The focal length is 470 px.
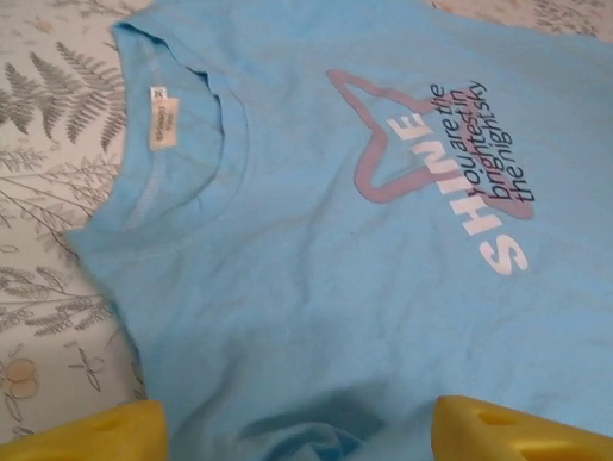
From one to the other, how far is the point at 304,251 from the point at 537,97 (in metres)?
0.313

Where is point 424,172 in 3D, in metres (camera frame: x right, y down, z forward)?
(0.083, -0.041, 0.331)

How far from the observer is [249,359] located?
0.216 m

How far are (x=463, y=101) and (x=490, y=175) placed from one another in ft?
0.279

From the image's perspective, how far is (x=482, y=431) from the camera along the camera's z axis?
0.240ft

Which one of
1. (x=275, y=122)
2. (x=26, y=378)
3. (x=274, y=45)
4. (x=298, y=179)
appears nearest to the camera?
(x=26, y=378)

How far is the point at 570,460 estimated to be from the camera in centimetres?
7.0

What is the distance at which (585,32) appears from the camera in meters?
0.565

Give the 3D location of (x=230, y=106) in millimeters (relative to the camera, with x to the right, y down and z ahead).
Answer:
(-52, -84, 315)

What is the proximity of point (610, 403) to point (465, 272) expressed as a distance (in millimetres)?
105

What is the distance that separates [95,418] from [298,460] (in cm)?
12.8

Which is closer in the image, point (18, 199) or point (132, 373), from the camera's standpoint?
point (132, 373)

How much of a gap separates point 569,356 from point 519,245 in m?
0.077

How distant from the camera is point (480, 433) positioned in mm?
73

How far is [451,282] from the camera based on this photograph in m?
0.279

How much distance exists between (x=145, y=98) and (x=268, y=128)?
0.081m

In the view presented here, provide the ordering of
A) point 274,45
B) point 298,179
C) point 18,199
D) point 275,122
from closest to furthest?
point 18,199 → point 298,179 → point 275,122 → point 274,45

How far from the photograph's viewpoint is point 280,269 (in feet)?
0.821

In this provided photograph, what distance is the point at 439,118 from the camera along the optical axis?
1.229 ft

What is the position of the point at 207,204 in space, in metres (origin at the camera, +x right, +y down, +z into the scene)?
(-0.056, -0.015, 0.262)

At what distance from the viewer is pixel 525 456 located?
0.068m

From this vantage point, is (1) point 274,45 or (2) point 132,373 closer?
(2) point 132,373

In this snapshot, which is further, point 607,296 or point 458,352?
point 607,296
